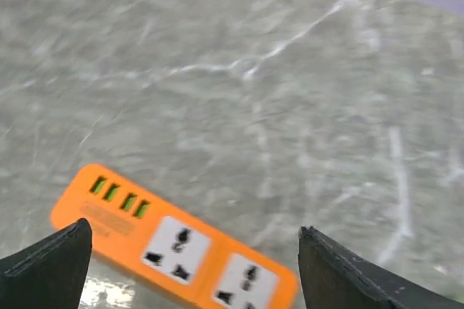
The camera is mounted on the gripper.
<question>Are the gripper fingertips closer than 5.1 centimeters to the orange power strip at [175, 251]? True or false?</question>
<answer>false</answer>
